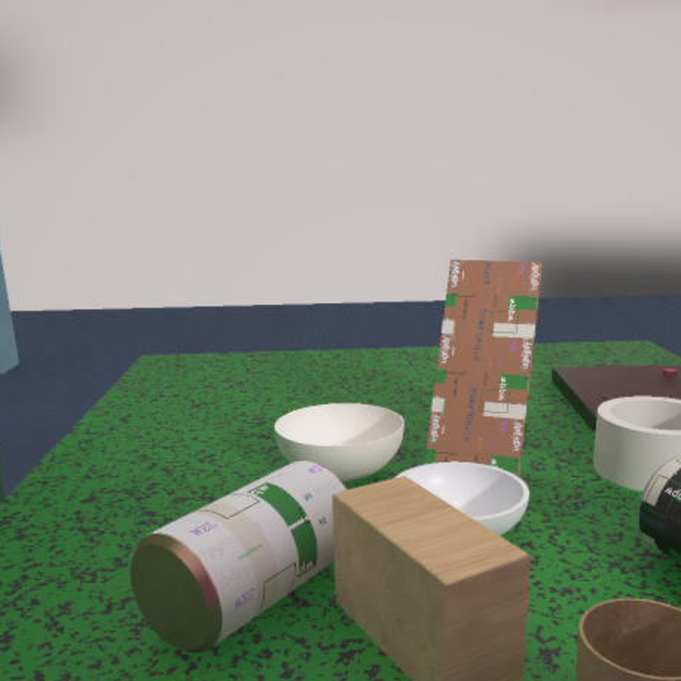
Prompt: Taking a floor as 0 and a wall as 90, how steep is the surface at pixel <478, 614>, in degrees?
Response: ~90 deg

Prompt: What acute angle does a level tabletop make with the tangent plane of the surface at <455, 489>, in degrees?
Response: ~50 deg

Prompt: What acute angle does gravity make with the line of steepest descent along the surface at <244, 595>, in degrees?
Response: ~2 deg

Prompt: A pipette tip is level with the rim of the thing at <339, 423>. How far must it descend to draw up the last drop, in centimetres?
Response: ~3.3 centimetres

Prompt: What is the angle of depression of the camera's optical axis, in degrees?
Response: ~13 deg

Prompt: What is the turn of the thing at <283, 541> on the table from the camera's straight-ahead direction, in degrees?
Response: ~37 deg

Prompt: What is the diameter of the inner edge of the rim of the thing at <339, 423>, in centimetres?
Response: ~10.4 centimetres

